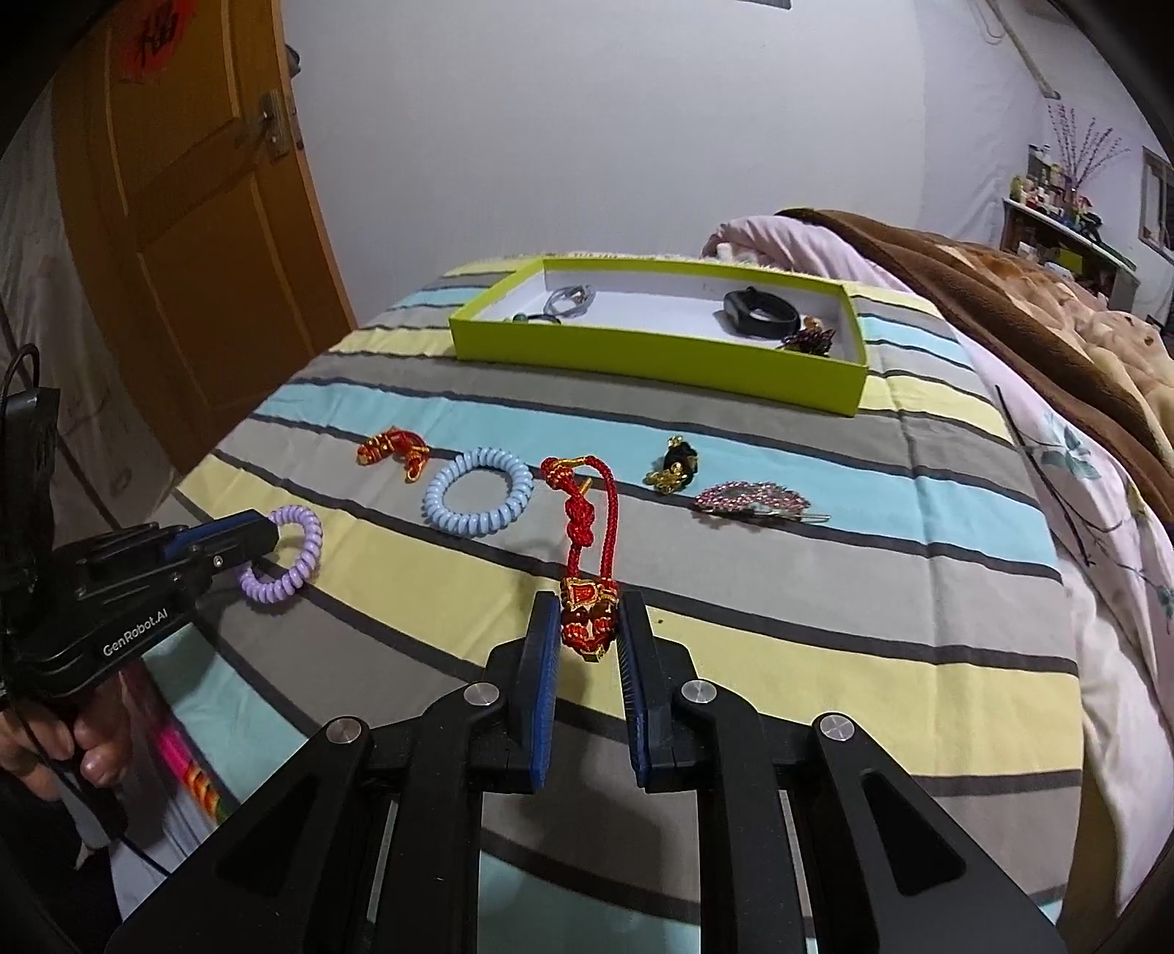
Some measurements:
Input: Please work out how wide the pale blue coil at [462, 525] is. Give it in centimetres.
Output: Approximately 5.3 centimetres.
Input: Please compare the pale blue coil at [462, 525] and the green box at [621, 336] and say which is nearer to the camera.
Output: Pretty sure it's the pale blue coil.
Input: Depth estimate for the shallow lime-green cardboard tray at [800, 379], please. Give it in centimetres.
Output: The depth is 22.7 centimetres.
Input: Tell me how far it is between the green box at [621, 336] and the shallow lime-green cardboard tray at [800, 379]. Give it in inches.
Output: I get 4.2 inches.
